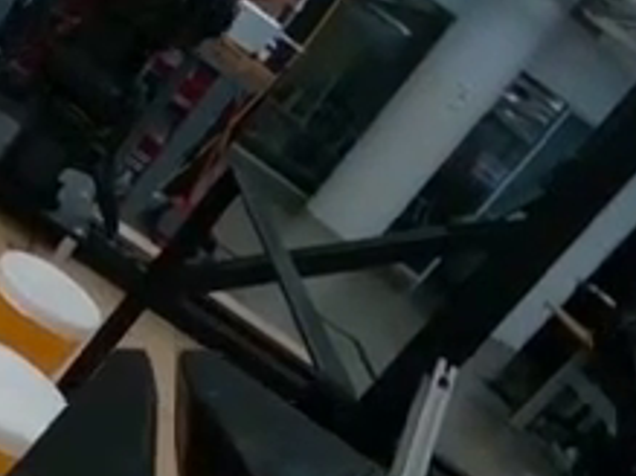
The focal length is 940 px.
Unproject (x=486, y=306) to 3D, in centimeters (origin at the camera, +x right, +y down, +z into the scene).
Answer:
(13.1, 5.6, 83.0)

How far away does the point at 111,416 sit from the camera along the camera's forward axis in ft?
0.28

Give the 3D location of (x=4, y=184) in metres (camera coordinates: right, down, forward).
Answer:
(-0.252, -0.044, 0.729)

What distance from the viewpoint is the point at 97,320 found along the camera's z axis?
0.34m

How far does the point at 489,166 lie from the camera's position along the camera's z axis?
4.86 metres

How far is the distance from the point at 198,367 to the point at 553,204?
2.414 ft

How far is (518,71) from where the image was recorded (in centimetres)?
479.9

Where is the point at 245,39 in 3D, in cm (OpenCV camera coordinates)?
(-21.2, -55.9, 267.1)

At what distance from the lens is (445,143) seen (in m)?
4.82

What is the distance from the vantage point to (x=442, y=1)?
15.433ft

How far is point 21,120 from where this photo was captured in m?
0.73

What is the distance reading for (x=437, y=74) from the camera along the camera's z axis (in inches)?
187.47

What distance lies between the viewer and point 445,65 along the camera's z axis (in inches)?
187.23
